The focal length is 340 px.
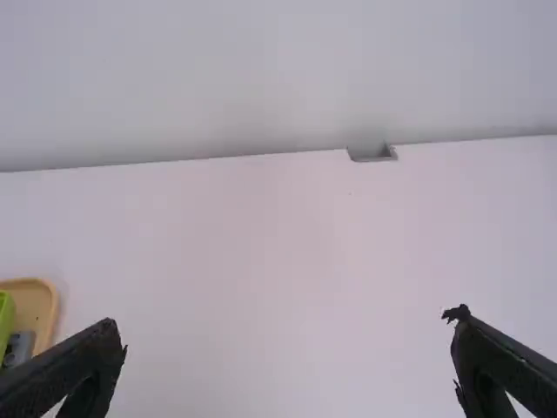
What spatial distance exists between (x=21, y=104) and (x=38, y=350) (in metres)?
0.278

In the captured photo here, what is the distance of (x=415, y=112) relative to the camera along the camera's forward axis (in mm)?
478

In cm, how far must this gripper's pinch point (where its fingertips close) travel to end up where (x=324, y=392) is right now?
20.2

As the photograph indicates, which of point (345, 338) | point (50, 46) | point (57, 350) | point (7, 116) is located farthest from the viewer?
point (7, 116)

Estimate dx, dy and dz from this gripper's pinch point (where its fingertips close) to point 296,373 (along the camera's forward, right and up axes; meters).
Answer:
(0.178, 0.008, -0.095)

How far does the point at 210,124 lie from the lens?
440 millimetres

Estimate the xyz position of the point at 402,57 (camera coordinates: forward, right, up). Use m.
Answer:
(0.416, 0.144, 0.190)

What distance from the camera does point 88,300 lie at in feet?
1.005

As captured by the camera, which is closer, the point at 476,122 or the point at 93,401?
the point at 93,401

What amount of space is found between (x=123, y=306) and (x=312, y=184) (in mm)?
248

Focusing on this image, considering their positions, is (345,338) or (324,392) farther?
(345,338)

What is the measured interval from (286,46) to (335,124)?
5.08 inches

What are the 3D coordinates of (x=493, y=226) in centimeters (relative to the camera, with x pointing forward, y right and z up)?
(38.8, 23.9, -1.7)

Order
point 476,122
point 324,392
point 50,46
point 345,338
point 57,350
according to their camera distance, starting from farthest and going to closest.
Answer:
1. point 476,122
2. point 50,46
3. point 345,338
4. point 324,392
5. point 57,350

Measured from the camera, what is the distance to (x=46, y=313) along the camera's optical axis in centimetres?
29.2

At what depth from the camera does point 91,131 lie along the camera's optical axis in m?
0.420

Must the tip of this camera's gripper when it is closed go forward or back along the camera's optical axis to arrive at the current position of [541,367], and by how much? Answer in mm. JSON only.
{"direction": "back", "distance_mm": 30}

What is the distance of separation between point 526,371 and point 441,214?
1.179ft

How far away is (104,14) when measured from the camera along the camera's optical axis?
33.0 centimetres

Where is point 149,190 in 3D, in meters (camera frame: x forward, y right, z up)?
(0.404, -0.163, 0.026)

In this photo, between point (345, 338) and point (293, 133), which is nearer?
point (345, 338)

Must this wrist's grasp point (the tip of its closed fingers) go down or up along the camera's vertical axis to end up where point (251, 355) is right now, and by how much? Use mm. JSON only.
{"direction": "down", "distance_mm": 84}

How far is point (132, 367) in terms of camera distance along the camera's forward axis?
269 millimetres

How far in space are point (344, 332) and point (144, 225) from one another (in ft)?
0.771

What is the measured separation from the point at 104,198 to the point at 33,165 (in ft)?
0.448

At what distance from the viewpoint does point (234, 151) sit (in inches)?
18.77

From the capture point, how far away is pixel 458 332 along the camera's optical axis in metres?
0.092
